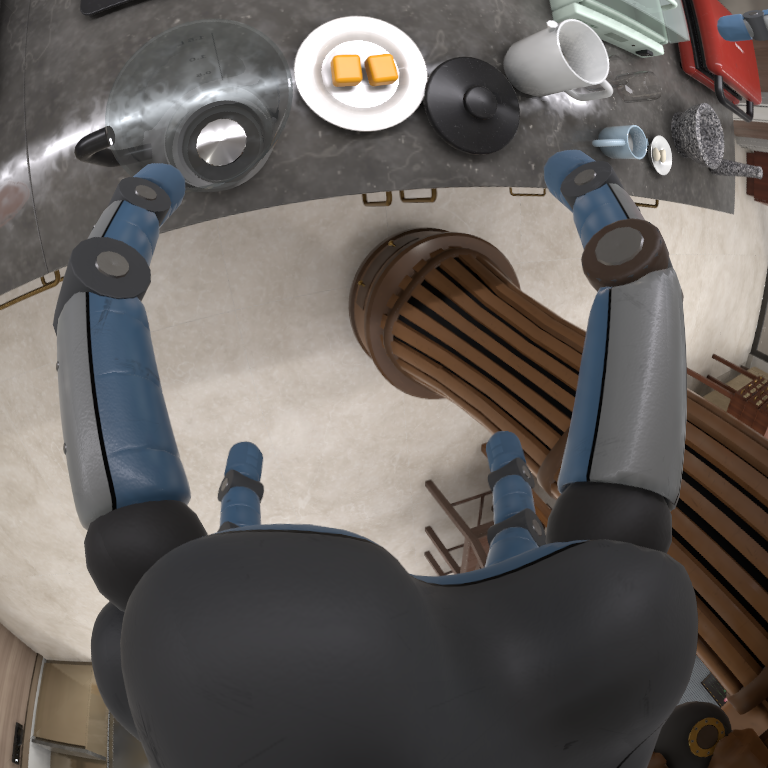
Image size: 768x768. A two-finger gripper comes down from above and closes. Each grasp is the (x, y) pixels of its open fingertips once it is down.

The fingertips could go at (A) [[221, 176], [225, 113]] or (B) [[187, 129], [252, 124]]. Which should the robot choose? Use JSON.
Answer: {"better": "A", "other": "blocked"}

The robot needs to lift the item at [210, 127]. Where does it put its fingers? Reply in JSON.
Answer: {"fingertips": [[194, 162], [252, 127]]}

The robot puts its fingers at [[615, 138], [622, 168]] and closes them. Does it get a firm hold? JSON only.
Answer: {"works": false, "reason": "finger_hits_object"}

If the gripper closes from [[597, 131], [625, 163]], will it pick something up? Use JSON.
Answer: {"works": true}

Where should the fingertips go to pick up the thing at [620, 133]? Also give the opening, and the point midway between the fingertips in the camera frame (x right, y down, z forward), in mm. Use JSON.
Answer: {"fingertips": [[598, 129], [626, 163]], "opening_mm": 88, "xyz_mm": [378, -391, 462]}

